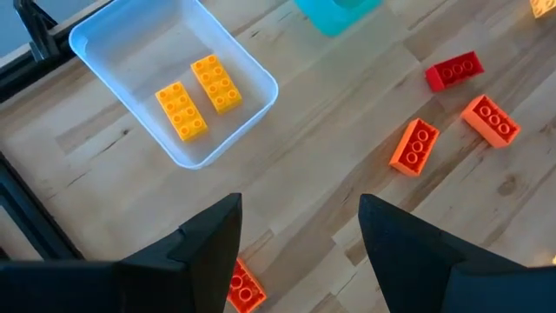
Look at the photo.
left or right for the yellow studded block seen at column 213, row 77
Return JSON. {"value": "left"}
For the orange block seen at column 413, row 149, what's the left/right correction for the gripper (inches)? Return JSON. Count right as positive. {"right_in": 5.9}
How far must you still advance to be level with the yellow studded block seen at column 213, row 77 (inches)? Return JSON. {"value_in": 9.7}
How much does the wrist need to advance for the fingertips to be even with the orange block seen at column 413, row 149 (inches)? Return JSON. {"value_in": 8.9}
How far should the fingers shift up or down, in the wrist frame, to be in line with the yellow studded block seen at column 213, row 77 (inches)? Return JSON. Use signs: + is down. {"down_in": -1.3}
